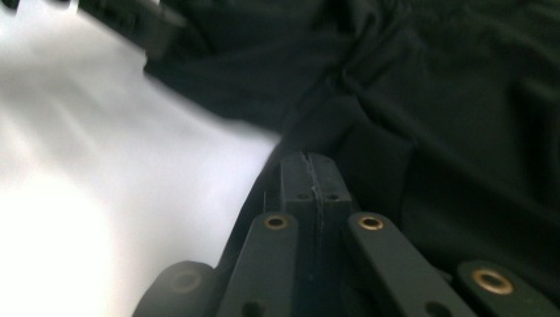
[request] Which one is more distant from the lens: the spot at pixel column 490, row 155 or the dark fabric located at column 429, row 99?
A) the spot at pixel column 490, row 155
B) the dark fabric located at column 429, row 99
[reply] B
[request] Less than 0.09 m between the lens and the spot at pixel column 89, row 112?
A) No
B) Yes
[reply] A
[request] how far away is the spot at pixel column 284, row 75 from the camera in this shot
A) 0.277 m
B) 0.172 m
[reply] B
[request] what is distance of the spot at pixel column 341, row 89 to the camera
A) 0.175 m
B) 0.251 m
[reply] A
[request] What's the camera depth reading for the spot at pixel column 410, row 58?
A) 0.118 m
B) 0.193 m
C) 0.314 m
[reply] B
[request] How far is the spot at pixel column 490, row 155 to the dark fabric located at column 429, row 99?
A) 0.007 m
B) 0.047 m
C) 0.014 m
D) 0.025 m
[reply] B
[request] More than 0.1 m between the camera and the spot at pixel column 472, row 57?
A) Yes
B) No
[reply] A
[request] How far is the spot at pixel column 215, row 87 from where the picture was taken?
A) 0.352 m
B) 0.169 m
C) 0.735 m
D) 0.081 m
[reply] B
